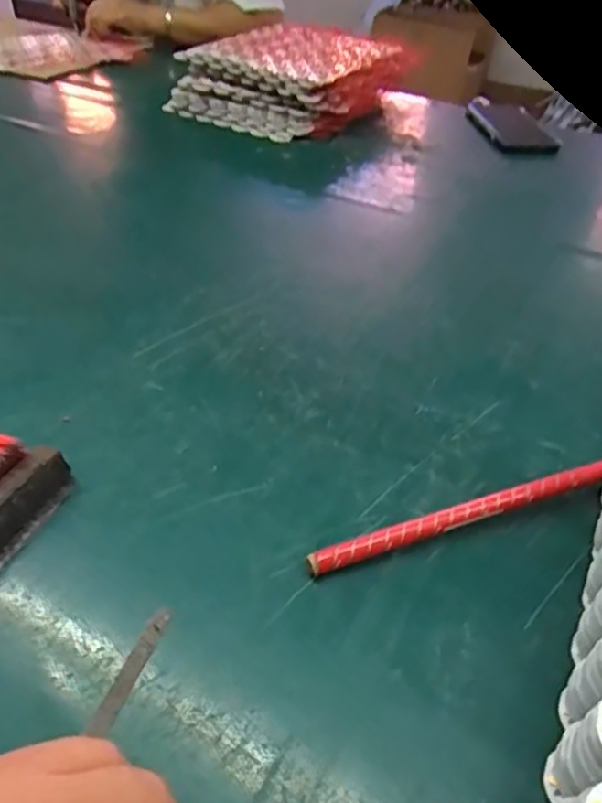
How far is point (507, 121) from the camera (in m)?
0.83
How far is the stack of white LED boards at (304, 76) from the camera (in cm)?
85.2
